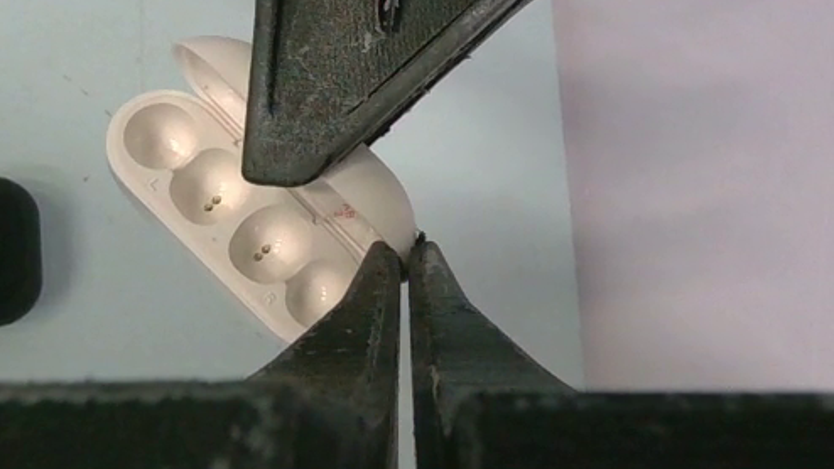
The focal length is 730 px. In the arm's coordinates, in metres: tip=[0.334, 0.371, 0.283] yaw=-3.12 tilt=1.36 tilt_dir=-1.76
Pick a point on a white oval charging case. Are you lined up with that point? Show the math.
White oval charging case: at (279, 238)
Where the gripper would land if lowered vertically: (6, 371)
Error right in the picture: about -0.019 m (measured parallel to the ground, though from here the point appears right of the landing spot)
Error up in the picture: about 0.003 m
Picture right, in the arm's axes = (cos(yaw), sin(yaw)) = (cos(-3.12), sin(-3.12)) = (-1.000, -0.022)
Picture up, in the arm's axes = (-sin(yaw), cos(yaw)) = (0.022, -1.000)
Move = error right * picture right + error up * picture up = -0.019 * (-1.000, -0.022) + 0.003 * (0.022, -1.000) = (0.019, -0.003) m
New position = tip + move = (0.334, 0.371) + (0.019, -0.003) = (0.353, 0.368) m
Length of the move = sqrt(0.019^2 + (-0.003)^2) = 0.019 m
Lined up (within 0.02 m)? 0.019 < 0.02, so yes
